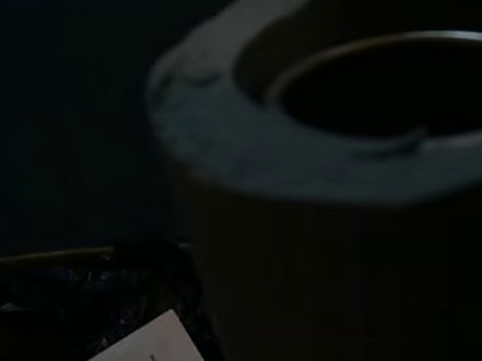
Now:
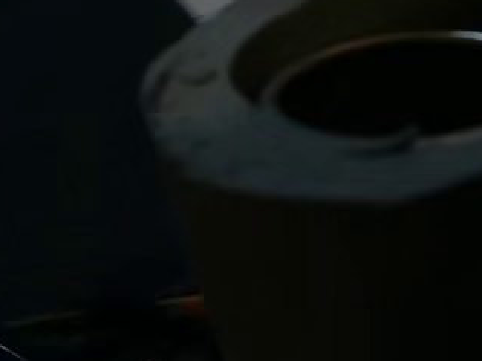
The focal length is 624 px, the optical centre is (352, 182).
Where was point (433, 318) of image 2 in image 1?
on the gripper
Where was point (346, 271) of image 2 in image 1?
on the gripper
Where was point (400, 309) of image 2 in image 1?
on the gripper
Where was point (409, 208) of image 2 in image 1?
on the gripper
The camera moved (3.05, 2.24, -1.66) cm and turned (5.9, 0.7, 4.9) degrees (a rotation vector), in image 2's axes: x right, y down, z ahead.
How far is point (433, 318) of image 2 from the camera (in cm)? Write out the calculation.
In image 1: it moves with the camera, so can't triangulate
Depth by eye ≈ 6.0 cm
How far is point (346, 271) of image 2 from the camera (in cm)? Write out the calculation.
In image 1: it moves with the camera, so can't triangulate
Depth by eye ≈ 5.9 cm
